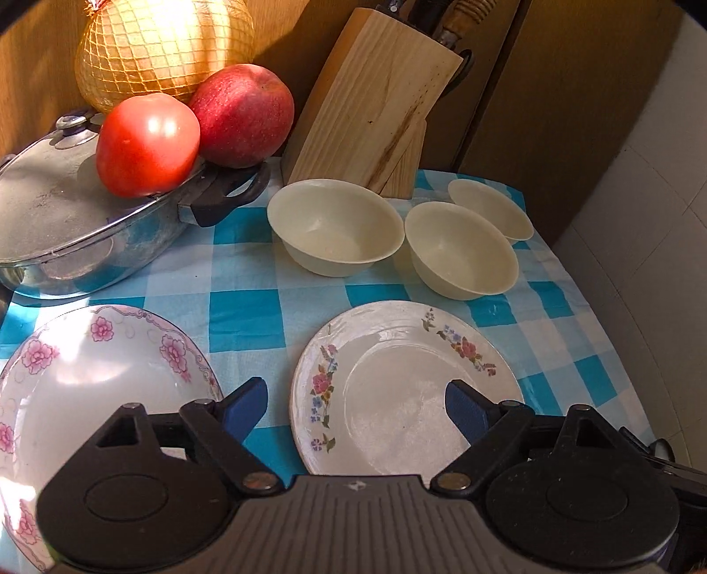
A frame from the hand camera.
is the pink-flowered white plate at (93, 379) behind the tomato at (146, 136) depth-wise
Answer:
Yes
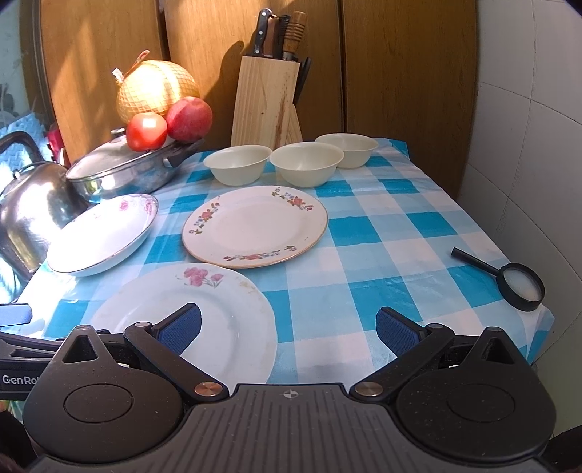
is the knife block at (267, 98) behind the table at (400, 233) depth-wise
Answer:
Yes
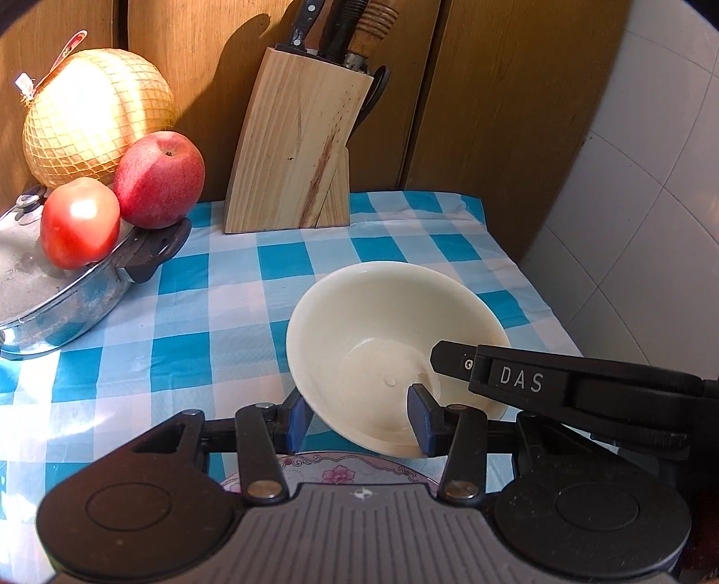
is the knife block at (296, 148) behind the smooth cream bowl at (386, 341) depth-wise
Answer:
Yes
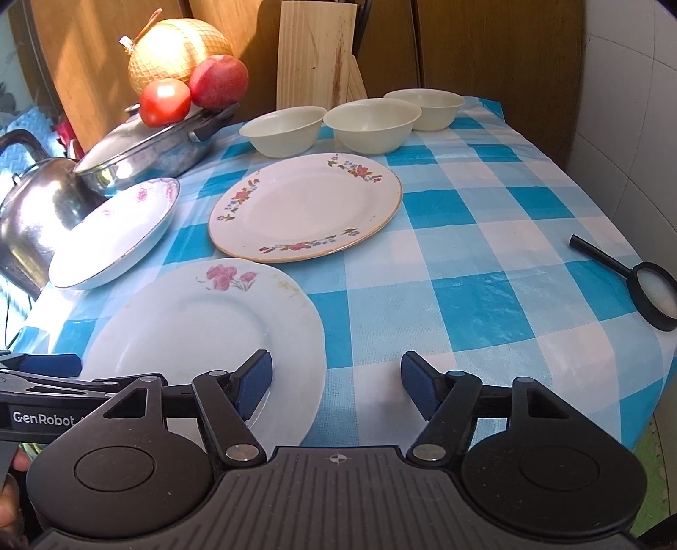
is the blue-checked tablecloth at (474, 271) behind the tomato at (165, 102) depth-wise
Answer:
No
